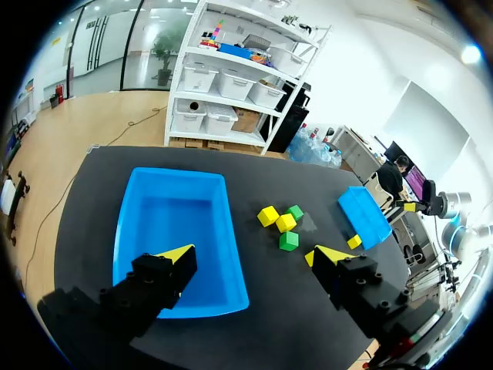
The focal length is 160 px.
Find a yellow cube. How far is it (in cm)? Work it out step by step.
Pixel: (267, 216)
Opposite edges: (260, 221), (276, 210)
Apparent size = √((276 - 260)² + (221 - 210)²) = 19 px
Physical size ≈ 4.0 cm
Distance = focal length · physical size / apparent size = 160 · 4.0 / 19 = 33.7 cm
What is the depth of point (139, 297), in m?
0.04
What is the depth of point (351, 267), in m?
0.06
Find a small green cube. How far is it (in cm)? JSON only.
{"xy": [295, 210], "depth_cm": 37.7}
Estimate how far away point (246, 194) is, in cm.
38.2
